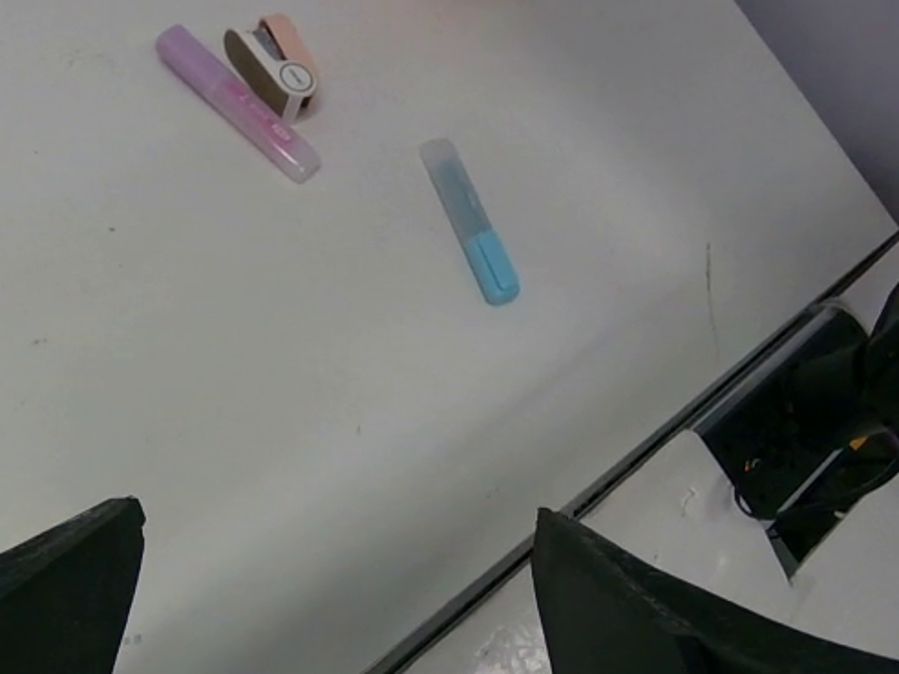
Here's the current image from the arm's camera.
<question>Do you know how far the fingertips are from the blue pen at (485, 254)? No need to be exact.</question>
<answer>350 millimeters.</answer>
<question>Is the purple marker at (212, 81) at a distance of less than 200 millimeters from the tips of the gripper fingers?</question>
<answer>No.</answer>
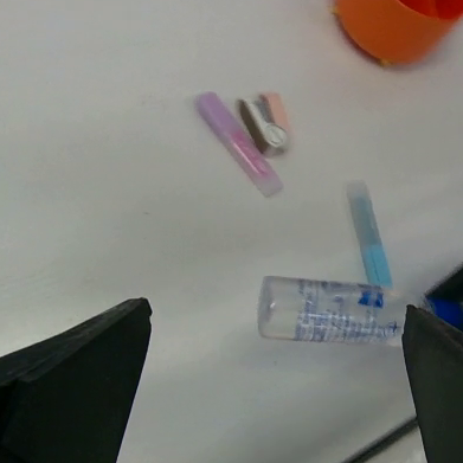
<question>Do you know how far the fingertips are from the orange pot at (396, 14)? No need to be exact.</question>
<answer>445 millimeters.</answer>
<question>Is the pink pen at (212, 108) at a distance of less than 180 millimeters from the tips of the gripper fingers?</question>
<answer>No.</answer>
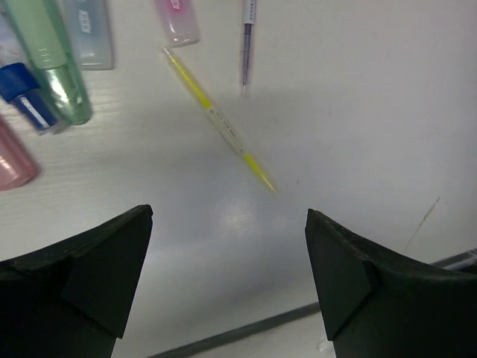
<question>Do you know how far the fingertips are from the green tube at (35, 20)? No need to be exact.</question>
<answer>166 millimeters.</answer>
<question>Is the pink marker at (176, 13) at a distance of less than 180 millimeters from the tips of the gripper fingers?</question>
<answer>Yes.</answer>
